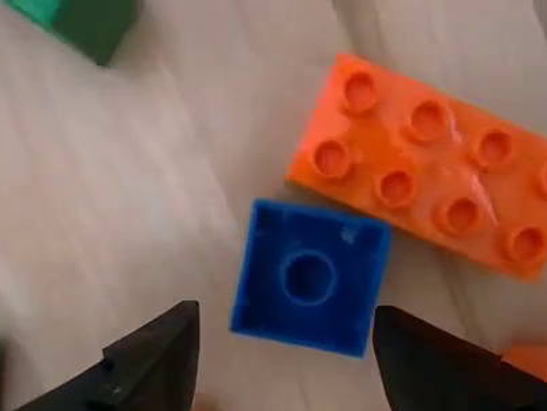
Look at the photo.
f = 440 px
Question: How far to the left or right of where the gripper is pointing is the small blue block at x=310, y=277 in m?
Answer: 0.003 m to the right

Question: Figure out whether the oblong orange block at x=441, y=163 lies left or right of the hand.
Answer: Right

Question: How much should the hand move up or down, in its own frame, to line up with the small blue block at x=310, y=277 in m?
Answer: 0.013 m up

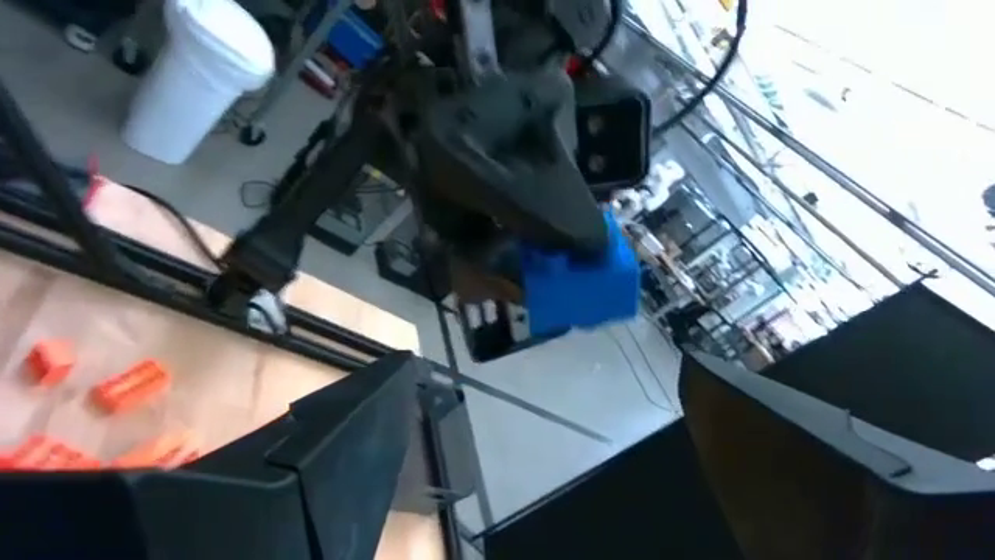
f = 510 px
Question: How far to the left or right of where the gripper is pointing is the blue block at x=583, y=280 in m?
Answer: 0.013 m to the right

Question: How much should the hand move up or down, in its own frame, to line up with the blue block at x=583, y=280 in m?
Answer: 0.005 m up

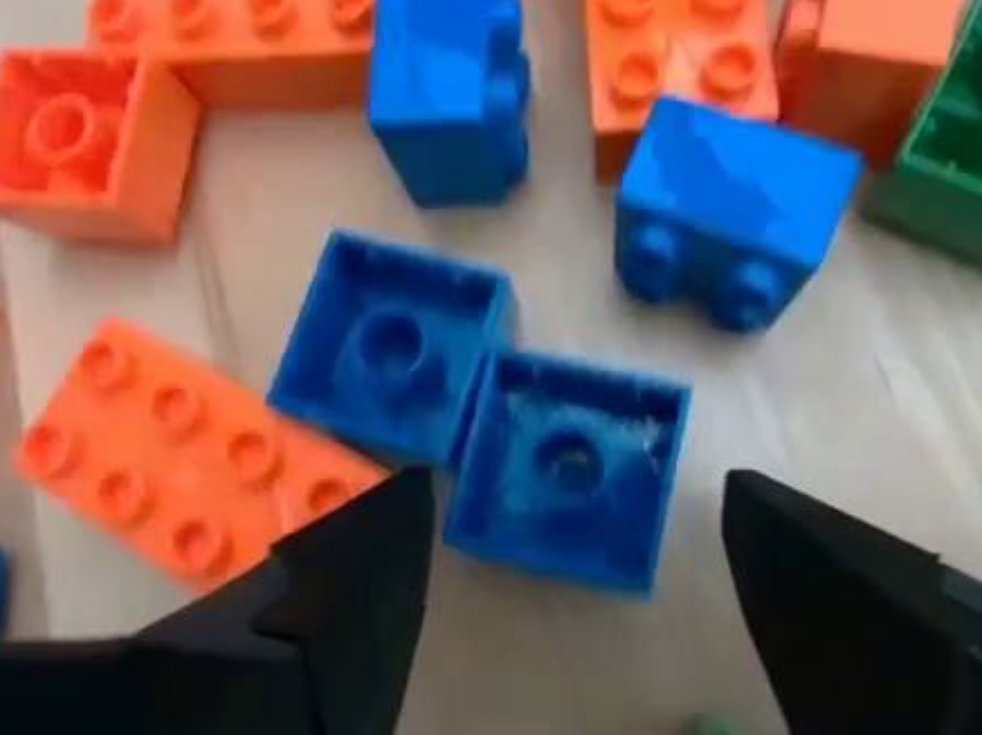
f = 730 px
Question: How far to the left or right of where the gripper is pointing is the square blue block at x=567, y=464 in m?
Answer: 0.002 m to the left

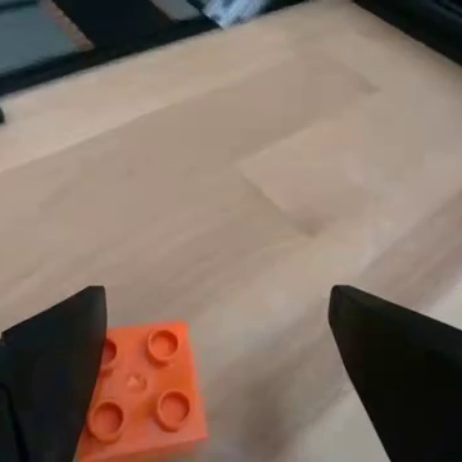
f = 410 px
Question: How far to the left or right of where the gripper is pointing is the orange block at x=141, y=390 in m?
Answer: 0.020 m to the left

